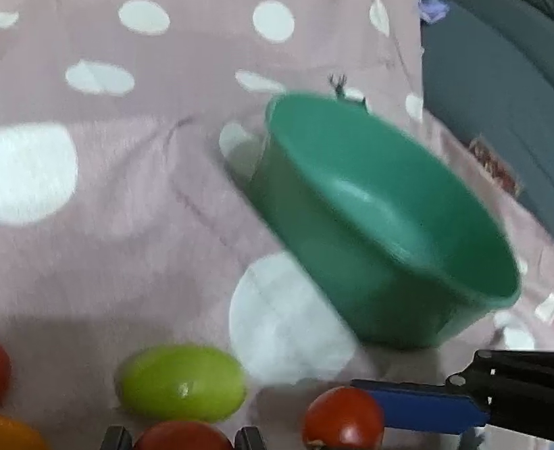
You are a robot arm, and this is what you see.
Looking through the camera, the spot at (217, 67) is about 48.4 cm away.
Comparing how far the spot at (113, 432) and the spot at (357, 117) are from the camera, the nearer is the spot at (113, 432).
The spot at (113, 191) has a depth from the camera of 23.8 cm.
